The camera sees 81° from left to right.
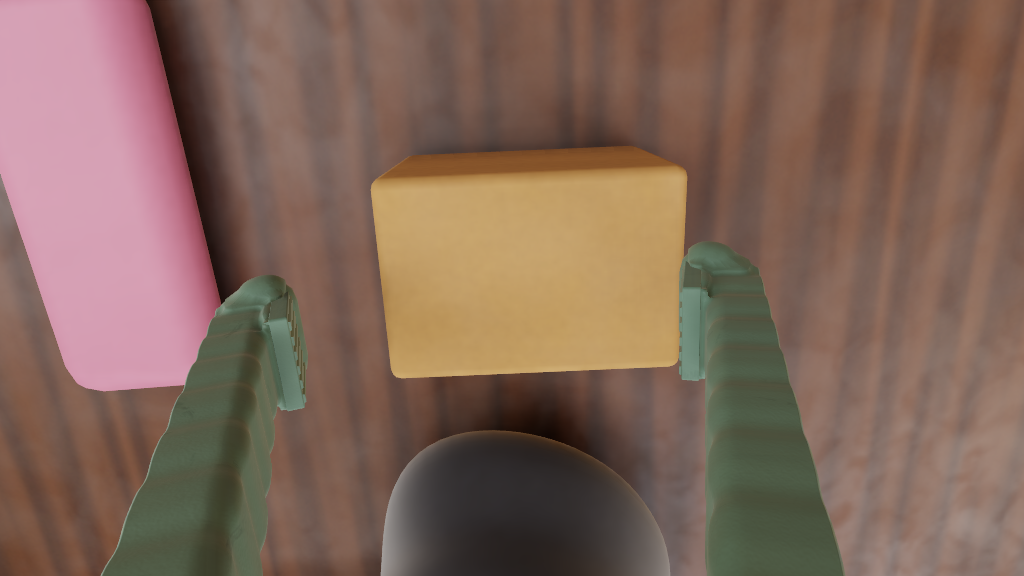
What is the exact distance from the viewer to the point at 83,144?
0.968 feet

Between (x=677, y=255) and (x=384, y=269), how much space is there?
12.3 centimetres

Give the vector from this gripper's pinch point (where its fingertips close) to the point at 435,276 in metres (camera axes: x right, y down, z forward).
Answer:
(-0.024, -0.013, 0.022)

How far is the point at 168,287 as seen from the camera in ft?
1.05

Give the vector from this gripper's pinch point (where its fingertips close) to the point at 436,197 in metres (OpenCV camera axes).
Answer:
(-0.022, -0.044, 0.012)

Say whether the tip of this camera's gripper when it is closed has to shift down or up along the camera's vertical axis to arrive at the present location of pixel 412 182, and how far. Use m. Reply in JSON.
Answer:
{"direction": "up", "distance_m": 0.050}

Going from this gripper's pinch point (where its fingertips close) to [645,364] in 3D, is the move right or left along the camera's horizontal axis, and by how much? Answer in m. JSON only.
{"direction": "right", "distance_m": 0.068}

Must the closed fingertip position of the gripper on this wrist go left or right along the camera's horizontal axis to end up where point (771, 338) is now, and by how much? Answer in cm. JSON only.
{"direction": "right", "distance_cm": 7.4}

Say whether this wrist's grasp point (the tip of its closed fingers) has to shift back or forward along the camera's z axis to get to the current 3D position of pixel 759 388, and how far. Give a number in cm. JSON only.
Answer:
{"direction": "back", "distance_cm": 10.4}

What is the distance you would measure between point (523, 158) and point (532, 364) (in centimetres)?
10.0

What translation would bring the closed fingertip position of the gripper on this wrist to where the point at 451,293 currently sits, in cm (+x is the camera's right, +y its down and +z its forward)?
(-1.8, -0.5, 2.4)

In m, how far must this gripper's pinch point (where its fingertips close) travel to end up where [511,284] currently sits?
0.03

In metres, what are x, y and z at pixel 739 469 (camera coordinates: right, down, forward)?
(0.039, 0.031, 0.104)

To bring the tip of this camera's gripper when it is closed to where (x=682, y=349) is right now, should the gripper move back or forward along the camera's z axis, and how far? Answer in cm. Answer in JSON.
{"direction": "back", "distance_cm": 3.7}

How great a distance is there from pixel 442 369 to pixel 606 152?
5.32 inches

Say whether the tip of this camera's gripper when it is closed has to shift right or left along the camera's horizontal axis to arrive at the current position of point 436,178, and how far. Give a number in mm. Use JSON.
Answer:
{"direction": "left", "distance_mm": 22}

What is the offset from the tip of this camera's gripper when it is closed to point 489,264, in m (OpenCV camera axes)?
(-0.001, -0.018, 0.021)

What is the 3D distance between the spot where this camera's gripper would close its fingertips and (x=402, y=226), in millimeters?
52

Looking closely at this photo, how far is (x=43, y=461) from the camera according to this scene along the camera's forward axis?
1.296 feet

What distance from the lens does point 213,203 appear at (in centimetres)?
34.5
